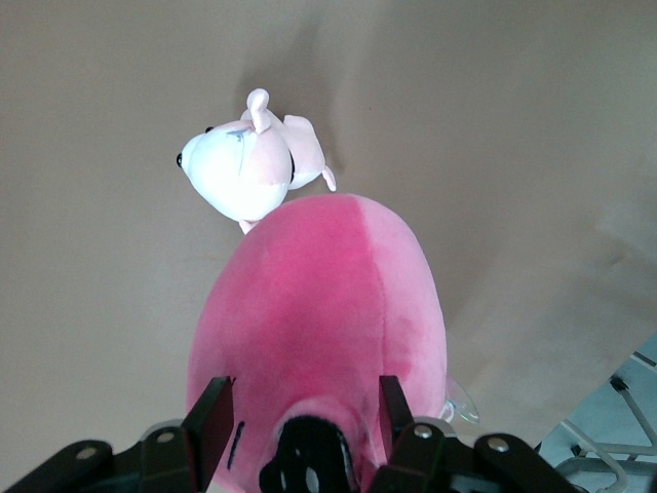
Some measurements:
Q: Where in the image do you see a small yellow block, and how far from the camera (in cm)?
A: No small yellow block in view, so I can't say.
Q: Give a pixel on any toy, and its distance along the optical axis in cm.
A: (319, 298), 17.3 centimetres
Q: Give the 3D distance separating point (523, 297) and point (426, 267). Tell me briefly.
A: As the crow flies, point (523, 297) to point (426, 267) is 54.1 centimetres.
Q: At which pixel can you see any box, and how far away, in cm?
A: I can't see the box here.
